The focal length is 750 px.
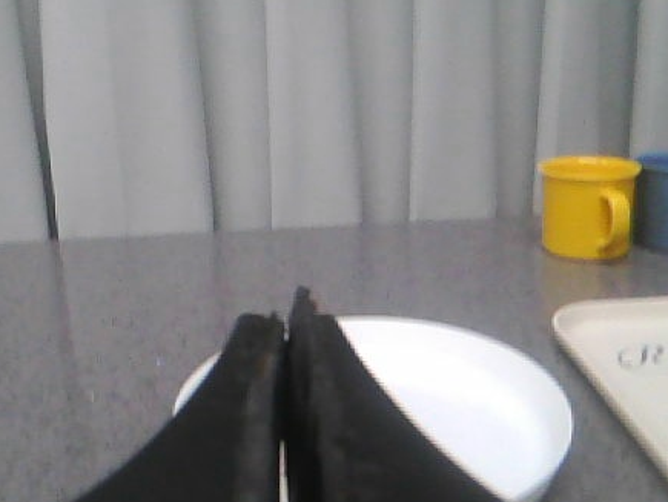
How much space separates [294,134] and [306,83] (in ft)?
0.16

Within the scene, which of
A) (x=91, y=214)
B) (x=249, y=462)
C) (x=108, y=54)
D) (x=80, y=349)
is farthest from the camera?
(x=91, y=214)

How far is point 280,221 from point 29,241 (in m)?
0.25

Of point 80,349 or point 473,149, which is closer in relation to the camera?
point 80,349

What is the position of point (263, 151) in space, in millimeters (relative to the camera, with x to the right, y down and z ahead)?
(-69, -97, 724)

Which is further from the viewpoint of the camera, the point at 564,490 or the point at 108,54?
the point at 108,54

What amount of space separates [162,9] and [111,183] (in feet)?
0.56

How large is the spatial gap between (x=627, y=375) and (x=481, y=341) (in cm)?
7.8

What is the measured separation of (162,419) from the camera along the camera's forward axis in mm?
395

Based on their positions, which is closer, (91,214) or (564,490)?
(564,490)

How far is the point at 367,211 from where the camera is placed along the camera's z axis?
2.461ft

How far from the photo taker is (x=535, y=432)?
1.196 feet

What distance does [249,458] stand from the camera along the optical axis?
7.8 centimetres

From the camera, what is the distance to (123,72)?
68.1 cm

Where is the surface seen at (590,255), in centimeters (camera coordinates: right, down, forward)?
(20.1, 0.3, 60.9)

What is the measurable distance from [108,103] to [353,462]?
66.6 cm

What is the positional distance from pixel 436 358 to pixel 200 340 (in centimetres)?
15.4

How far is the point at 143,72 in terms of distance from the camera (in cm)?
68.1

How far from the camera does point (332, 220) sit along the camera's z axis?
2.425 feet

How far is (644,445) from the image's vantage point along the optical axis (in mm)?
354

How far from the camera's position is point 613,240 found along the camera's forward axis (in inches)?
23.40

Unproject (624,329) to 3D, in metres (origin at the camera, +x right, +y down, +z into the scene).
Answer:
(0.176, 0.047, 0.478)

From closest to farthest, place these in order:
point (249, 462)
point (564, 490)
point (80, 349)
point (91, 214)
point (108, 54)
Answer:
1. point (249, 462)
2. point (564, 490)
3. point (80, 349)
4. point (108, 54)
5. point (91, 214)
